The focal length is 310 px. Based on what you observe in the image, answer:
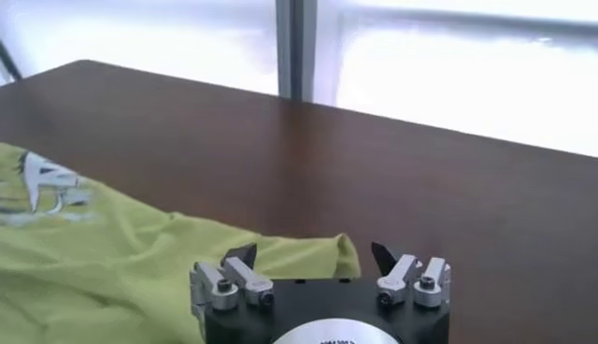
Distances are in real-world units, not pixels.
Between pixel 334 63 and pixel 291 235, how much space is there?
1.500 feet

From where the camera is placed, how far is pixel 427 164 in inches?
19.05

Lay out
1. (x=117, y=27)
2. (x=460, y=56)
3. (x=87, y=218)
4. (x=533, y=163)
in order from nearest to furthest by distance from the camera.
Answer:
(x=87, y=218)
(x=533, y=163)
(x=460, y=56)
(x=117, y=27)

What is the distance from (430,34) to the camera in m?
0.602

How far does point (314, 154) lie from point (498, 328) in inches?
13.25

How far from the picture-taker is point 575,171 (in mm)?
464

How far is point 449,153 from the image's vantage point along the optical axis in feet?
1.677

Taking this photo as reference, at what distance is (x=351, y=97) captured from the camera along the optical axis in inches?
28.04

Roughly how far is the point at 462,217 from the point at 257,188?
0.902 feet

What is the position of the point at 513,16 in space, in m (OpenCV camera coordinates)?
(0.380, -0.289, 0.546)

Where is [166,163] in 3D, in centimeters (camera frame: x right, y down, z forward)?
(-21.9, -2.4, 49.9)

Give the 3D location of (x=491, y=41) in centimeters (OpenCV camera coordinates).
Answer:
(36.3, -25.9, 58.0)

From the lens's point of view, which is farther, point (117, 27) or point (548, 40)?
point (117, 27)

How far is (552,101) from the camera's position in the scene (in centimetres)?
60.5

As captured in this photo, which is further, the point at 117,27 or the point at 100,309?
the point at 117,27

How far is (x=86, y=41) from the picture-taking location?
0.805 m

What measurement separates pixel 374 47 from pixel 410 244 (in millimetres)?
455

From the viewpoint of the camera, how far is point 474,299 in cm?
29.4

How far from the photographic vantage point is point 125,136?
560mm

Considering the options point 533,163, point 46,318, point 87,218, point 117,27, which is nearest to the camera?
point 46,318

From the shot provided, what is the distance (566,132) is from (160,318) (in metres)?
0.789

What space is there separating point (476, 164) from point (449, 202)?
116 millimetres
